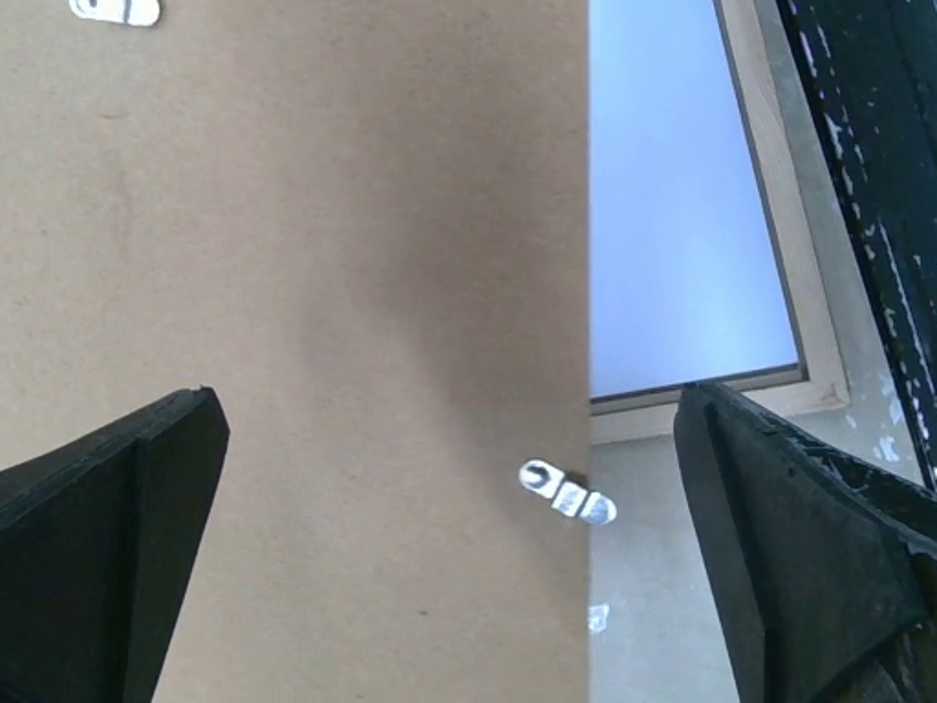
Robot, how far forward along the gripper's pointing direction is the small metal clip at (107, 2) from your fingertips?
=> 84mm.
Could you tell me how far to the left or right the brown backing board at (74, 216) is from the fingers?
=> 94mm to the left.
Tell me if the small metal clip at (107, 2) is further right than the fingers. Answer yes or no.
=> No.
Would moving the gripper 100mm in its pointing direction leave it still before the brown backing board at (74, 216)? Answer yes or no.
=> No.
